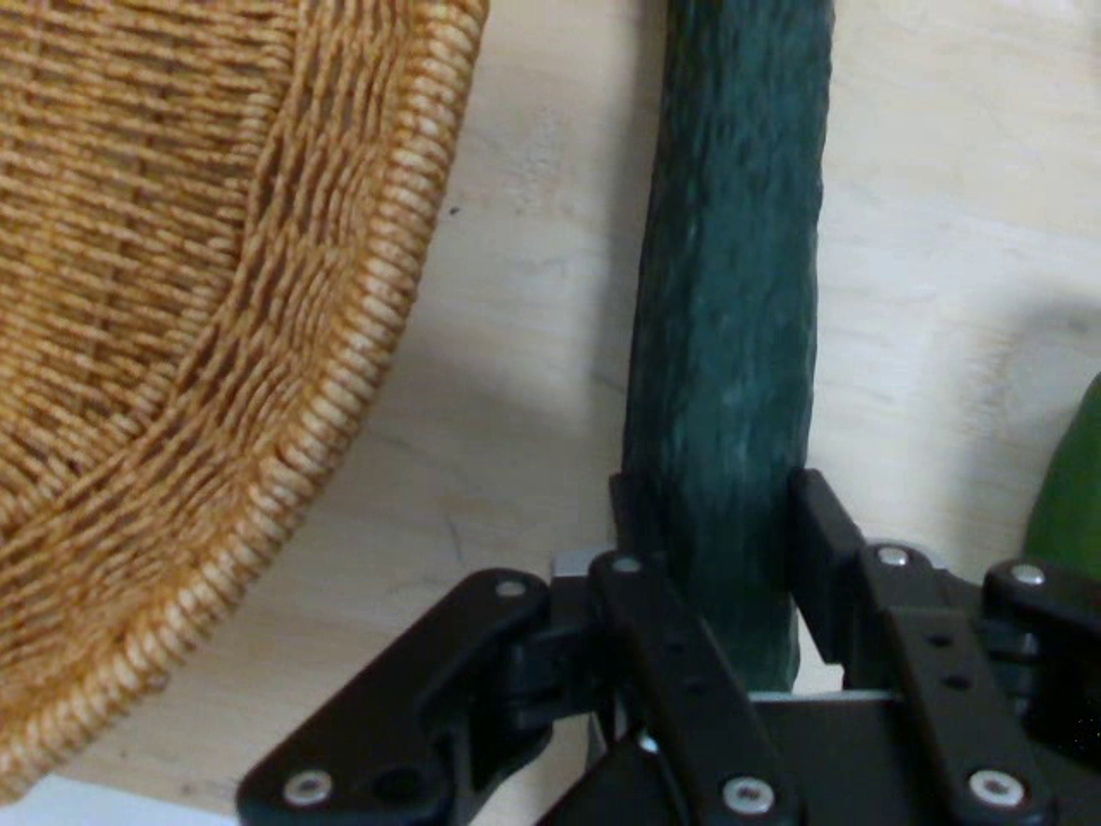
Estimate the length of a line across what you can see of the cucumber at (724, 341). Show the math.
Real size ≈ 3.4 cm
Edge pixels: (634, 336), (816, 347)
Size in pixels = √((816 − 634)² + (347 − 336)²) = 182 px
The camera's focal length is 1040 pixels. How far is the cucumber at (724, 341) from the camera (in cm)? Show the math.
Distance = focal length × real size / size in pixels = 1040 × 3.4 / 182 = 19.4 cm
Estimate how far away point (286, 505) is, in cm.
15.3
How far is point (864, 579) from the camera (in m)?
0.14
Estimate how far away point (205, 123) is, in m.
0.22
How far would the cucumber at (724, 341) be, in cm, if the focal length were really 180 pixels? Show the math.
Distance = focal length × real size / size in pixels = 180 × 3.4 / 182 = 3.4 cm
